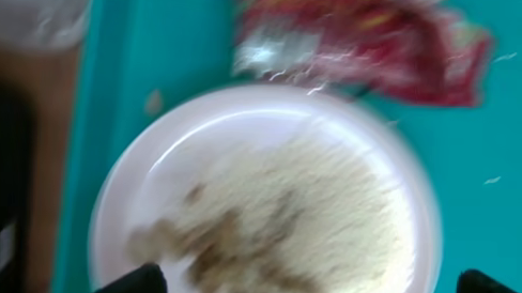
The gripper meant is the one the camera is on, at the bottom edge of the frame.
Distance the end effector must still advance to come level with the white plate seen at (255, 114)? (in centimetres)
Roughly 10.3 centimetres ahead of the tips.

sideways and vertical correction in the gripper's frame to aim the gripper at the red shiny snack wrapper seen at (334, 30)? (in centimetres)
Move 1.1 centimetres to the right and 5.4 centimetres up.

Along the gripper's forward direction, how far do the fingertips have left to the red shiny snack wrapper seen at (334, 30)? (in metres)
Close to 0.113 metres.

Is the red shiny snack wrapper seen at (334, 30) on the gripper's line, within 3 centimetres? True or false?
false

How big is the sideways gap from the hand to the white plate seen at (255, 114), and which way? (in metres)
Approximately 0.030 metres to the left.

